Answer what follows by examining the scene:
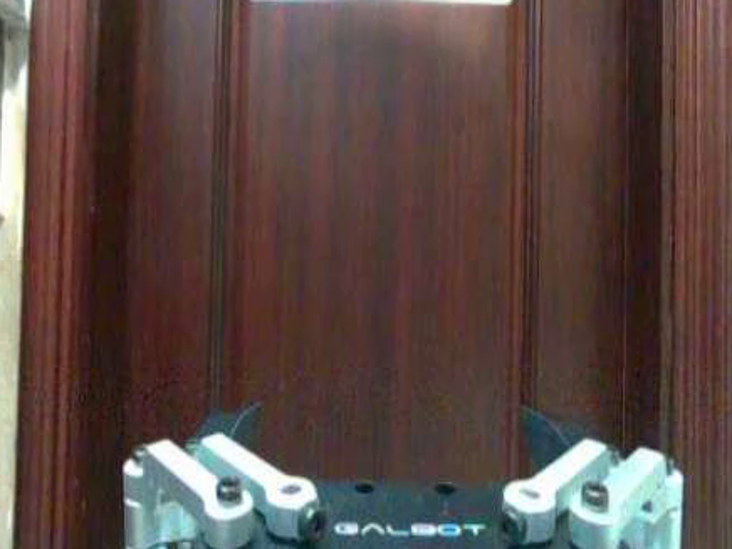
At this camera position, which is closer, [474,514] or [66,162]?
[474,514]

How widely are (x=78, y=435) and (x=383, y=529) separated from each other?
24.59 inches

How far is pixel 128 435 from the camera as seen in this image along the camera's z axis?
0.742 meters

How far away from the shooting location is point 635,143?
697 mm

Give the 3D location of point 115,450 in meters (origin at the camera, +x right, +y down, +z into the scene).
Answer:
(-0.328, 0.171, 0.719)

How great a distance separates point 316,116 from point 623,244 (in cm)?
43.1

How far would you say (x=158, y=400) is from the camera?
748 millimetres

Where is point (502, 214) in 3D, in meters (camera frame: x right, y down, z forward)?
(0.185, -0.063, 0.736)

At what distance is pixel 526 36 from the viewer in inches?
28.93

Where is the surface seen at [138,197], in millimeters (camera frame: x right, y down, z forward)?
(-311, -80, 742)

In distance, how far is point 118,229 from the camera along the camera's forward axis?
27.90 inches

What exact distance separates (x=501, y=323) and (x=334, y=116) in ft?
1.011

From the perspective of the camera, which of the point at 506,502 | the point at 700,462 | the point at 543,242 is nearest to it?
the point at 506,502

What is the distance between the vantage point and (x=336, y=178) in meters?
0.742

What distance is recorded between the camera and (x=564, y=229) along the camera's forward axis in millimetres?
733

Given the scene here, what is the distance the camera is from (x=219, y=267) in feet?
2.446

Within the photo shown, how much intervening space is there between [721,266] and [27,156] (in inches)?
31.44

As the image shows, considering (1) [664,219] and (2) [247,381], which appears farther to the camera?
(2) [247,381]

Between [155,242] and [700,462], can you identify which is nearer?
[700,462]

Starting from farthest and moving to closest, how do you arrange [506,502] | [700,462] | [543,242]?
[543,242] > [700,462] > [506,502]

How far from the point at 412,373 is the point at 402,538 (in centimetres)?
61.9

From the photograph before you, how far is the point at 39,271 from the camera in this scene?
0.629 meters

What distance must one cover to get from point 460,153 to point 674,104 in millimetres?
256
